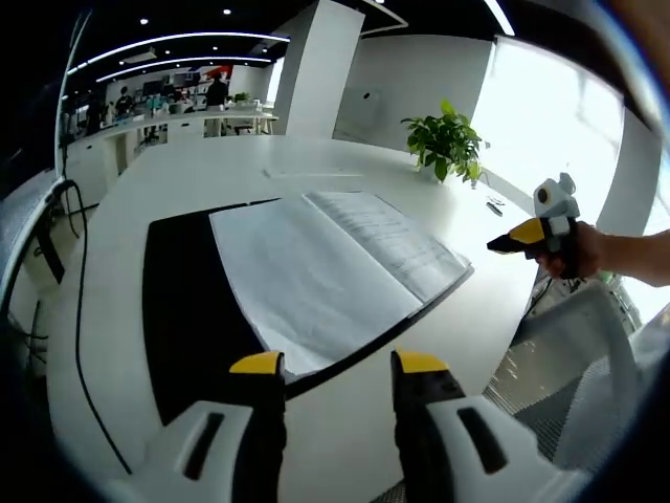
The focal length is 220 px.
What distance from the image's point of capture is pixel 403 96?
246.1cm

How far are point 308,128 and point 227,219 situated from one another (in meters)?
2.841

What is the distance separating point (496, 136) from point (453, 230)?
2.300 m

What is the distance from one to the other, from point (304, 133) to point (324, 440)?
3103mm

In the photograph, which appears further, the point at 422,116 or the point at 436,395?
the point at 422,116

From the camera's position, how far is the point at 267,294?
8.80 inches

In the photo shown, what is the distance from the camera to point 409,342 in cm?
21.6

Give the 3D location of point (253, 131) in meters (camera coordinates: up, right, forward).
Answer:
(2.131, -1.494, 3.294)

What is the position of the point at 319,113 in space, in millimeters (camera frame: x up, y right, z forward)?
(1871, -248, 2569)

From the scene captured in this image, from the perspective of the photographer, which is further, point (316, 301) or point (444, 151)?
point (444, 151)

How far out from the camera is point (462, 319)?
0.257 metres

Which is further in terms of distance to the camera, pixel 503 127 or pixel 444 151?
pixel 503 127

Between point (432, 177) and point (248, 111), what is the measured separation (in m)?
2.617

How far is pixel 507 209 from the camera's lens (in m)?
1.015

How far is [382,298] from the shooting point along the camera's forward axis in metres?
0.249

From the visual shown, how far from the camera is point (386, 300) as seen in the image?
24.7 centimetres

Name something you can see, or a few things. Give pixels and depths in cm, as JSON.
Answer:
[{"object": "potted plant", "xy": [449, 141], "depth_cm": 73.3}, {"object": "folder", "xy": [190, 304], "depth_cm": 18.8}]

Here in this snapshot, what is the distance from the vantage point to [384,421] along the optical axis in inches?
5.62
